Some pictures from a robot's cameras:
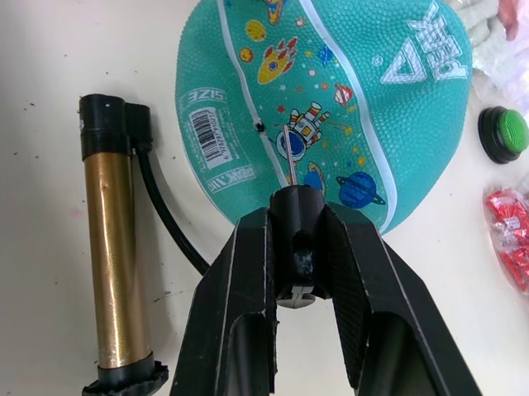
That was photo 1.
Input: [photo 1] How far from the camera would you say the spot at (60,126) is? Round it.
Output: 21 cm.
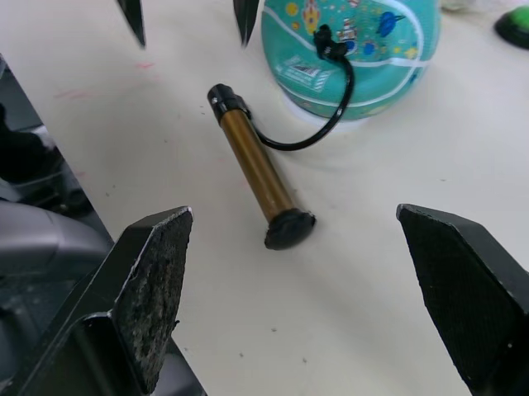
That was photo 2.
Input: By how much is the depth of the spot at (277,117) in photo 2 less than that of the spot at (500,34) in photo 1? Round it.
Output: 8 cm.
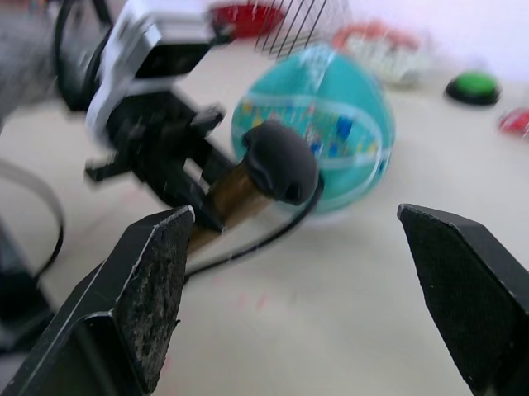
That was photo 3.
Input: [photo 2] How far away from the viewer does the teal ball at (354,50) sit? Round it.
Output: 29 cm.
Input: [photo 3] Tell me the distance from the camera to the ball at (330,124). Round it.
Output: 31 cm.
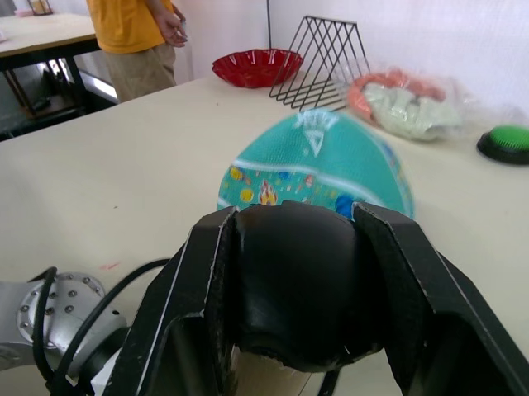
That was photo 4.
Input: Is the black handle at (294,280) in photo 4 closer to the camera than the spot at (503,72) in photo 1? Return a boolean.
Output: True
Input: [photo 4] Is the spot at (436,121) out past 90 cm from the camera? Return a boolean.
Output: False
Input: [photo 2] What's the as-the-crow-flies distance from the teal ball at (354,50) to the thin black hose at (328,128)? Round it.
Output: 8 cm.
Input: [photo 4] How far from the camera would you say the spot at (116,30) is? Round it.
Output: 103 cm.
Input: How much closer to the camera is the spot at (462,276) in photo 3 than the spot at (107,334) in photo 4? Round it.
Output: 16 cm.
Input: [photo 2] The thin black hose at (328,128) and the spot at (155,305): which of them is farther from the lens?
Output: The thin black hose at (328,128).
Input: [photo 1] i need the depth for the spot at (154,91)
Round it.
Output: 24 cm.
